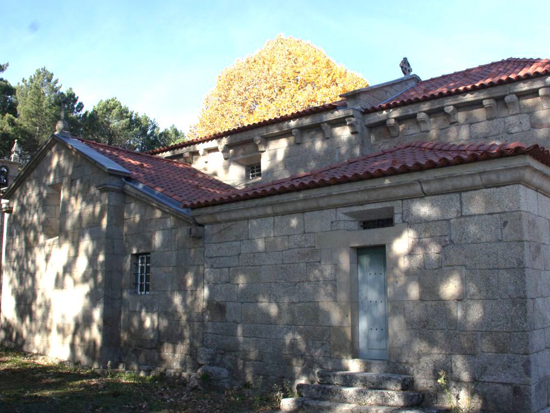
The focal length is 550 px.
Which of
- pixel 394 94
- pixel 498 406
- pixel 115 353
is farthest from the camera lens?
pixel 394 94

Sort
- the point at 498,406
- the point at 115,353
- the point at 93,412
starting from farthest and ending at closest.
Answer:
the point at 115,353
the point at 93,412
the point at 498,406

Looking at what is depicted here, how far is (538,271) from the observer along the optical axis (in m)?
6.78

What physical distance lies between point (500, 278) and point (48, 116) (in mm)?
35941

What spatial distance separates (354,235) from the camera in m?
8.13

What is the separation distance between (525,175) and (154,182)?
26.9 ft

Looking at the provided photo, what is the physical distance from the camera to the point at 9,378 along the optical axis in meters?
10.7

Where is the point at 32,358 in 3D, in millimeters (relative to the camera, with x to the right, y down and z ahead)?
(-5623, 3523, 12852)

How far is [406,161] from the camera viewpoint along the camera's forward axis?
25.9 feet

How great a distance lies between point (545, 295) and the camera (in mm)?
6890

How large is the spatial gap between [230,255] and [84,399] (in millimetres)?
3315

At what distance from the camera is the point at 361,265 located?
27.2ft

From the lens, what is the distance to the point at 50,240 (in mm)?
13470

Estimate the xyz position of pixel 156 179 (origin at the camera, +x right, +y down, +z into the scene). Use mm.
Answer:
(-2761, -642, 12791)

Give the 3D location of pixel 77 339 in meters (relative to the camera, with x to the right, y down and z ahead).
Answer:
(-4.32, 2.89, 12.10)

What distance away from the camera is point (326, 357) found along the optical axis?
26.9ft

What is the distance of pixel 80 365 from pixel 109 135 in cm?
3024

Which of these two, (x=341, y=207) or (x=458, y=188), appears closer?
(x=458, y=188)

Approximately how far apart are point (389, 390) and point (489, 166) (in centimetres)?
314

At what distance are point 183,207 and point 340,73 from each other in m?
19.3

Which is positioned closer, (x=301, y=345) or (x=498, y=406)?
(x=498, y=406)

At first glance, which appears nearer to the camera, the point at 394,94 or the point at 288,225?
the point at 288,225

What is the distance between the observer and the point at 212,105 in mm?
31112
